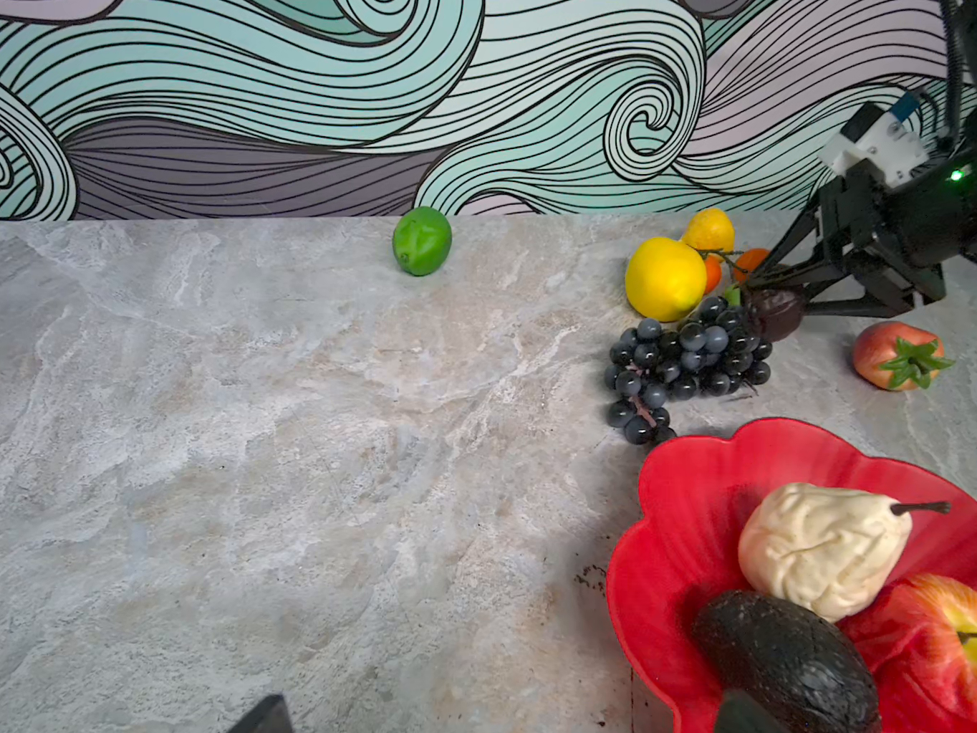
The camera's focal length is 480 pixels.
A crop window is centered on the dark avocado. To re-center it on the red apple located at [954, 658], which way should it slide, right or left?

right

Counting sideways only, which of the red apple or the dark avocado sits farther from the right side of the frame?

the dark avocado

